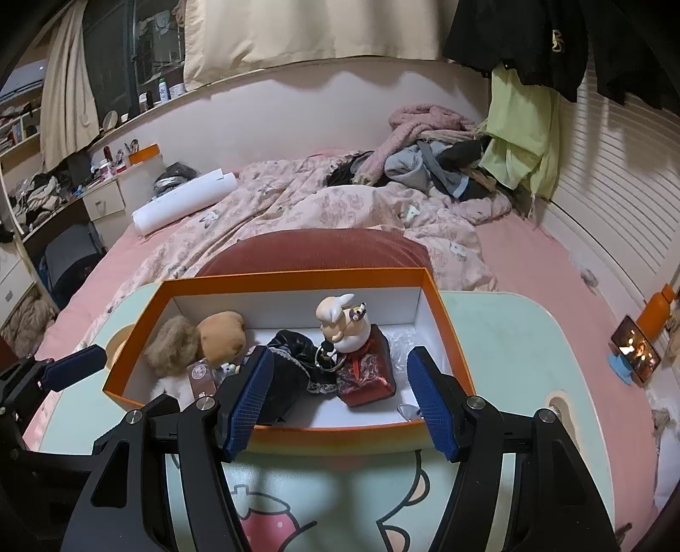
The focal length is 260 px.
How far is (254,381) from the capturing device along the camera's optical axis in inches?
3.55

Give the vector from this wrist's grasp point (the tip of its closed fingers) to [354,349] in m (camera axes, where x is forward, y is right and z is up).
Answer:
(0.044, 0.011, -0.008)

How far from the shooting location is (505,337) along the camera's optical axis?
0.699ft

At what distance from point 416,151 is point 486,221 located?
0.344m

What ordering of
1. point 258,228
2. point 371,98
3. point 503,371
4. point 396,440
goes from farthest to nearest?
1. point 371,98
2. point 258,228
3. point 503,371
4. point 396,440

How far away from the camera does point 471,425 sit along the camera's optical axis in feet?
0.214

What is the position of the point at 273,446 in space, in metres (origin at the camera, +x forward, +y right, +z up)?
(0.124, -0.036, -0.092)

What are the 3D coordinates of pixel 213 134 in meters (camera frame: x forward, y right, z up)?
(1.078, -0.638, 0.771)

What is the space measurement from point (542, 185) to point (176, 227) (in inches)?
53.96

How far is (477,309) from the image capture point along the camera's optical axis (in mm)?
246

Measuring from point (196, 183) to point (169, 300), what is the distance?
1002 mm

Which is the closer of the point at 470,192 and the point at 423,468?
the point at 423,468

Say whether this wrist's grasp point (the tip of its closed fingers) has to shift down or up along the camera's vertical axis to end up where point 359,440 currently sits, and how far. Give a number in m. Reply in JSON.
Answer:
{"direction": "down", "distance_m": 0.043}

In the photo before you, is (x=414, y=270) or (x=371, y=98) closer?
(x=414, y=270)

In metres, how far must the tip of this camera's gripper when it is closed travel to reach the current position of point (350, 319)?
0.041

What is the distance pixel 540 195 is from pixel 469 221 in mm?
334

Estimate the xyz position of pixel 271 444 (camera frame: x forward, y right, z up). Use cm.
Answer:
(12.3, -3.7, -9.0)

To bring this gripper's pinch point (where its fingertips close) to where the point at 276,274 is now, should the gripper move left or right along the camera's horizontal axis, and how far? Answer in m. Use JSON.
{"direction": "left", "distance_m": 0.050}

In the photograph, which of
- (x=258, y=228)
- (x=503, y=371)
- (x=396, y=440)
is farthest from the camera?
(x=258, y=228)

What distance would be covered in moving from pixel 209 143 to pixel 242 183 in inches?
16.24

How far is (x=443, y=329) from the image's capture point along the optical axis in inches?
6.42

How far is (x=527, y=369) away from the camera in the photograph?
181mm

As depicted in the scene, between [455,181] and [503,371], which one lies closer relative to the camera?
[503,371]

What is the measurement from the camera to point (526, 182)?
2.242 feet

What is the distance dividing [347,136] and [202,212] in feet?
2.440

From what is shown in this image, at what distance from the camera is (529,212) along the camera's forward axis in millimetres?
678

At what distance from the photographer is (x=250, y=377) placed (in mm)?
89
